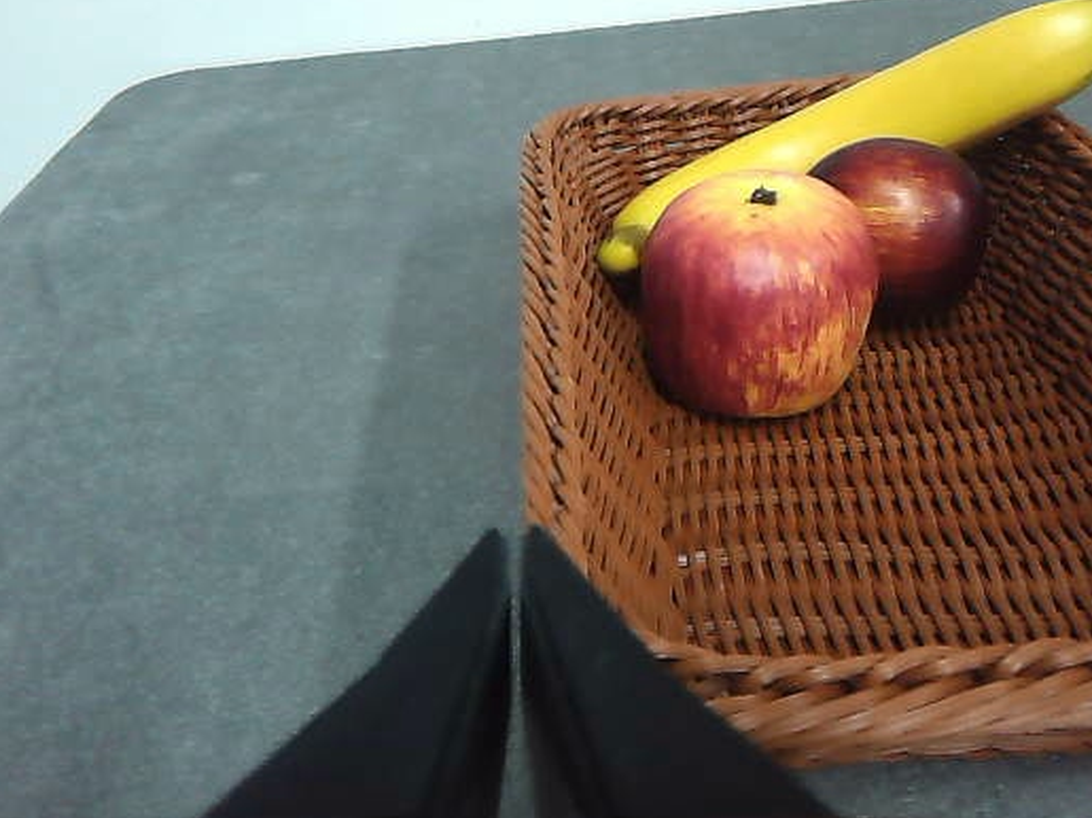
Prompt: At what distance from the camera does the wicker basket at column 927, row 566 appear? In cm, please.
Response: The wicker basket at column 927, row 566 lies at roughly 24.9 cm from the camera.

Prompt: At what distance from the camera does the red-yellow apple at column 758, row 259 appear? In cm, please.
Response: The red-yellow apple at column 758, row 259 lies at roughly 26.5 cm from the camera.

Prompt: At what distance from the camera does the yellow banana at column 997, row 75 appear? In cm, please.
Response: The yellow banana at column 997, row 75 lies at roughly 33.1 cm from the camera.

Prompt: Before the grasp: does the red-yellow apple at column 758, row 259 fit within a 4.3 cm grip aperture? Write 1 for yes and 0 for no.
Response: 0

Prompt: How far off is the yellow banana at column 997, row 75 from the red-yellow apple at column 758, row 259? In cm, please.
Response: Measured point to point, the red-yellow apple at column 758, row 259 and the yellow banana at column 997, row 75 are 13.6 cm apart.

